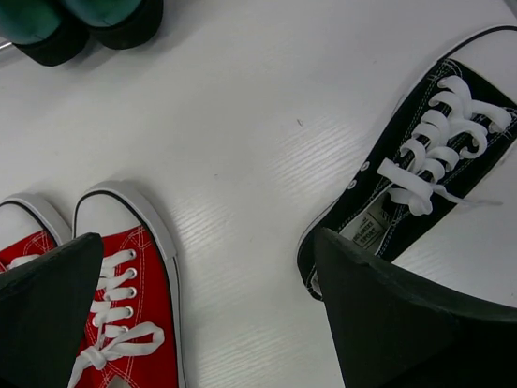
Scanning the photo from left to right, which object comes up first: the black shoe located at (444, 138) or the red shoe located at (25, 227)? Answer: The red shoe.
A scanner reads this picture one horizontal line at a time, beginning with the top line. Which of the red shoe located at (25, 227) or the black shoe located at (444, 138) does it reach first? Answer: The black shoe.
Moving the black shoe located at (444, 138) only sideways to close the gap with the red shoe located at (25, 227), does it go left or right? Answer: Left.
